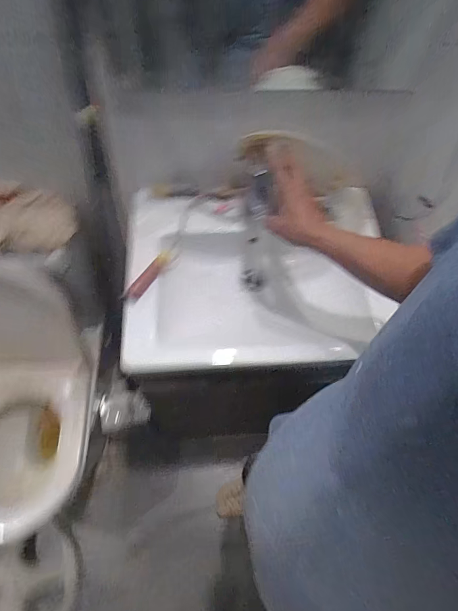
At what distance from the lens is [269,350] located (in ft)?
2.315

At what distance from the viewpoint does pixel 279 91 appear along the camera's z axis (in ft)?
2.225

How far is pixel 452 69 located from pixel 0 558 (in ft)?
5.717

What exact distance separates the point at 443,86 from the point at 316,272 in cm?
42.7

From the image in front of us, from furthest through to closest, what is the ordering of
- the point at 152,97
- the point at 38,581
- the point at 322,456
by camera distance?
the point at 38,581 → the point at 152,97 → the point at 322,456

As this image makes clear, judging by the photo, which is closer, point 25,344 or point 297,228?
point 297,228

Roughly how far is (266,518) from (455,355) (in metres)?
0.268

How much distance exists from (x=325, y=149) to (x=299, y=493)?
0.653 meters

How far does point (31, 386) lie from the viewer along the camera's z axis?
1145mm

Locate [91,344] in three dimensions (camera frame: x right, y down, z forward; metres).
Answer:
(-0.427, 0.119, 1.134)

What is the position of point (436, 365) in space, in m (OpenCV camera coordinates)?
(0.136, 0.039, 0.239)

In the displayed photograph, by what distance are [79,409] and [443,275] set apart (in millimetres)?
1227

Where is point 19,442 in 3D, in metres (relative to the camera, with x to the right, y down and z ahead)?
(-0.670, 0.437, 1.170)

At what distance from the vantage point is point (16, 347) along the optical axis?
105.7 cm

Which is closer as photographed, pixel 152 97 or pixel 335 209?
pixel 152 97

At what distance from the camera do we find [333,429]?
1.069ft

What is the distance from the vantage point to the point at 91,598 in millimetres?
1246

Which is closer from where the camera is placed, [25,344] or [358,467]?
[358,467]

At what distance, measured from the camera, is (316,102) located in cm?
72.6

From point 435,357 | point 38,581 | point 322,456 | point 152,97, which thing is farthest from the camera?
point 38,581

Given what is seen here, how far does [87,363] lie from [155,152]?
0.698 meters

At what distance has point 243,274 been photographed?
0.871 meters

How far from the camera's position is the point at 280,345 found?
722 millimetres
